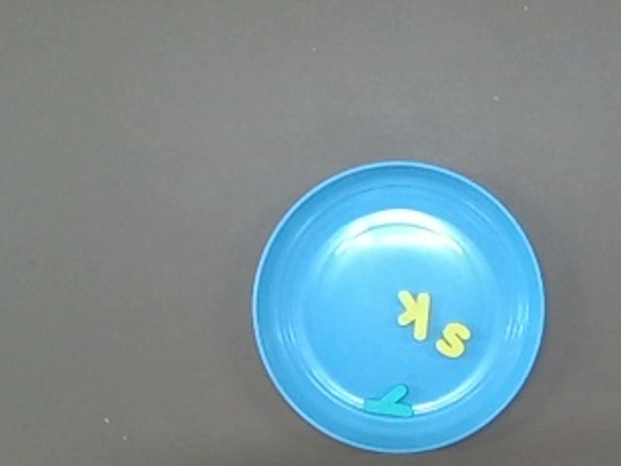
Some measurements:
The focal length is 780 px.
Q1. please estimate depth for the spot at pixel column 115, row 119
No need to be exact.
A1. 58 cm.

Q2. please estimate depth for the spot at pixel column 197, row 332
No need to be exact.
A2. 56 cm.

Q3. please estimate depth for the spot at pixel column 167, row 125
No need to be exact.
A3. 57 cm.

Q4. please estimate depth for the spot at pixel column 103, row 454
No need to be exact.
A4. 57 cm.

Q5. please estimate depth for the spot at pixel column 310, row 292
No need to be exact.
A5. 54 cm.

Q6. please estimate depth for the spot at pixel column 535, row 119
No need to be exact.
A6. 54 cm.

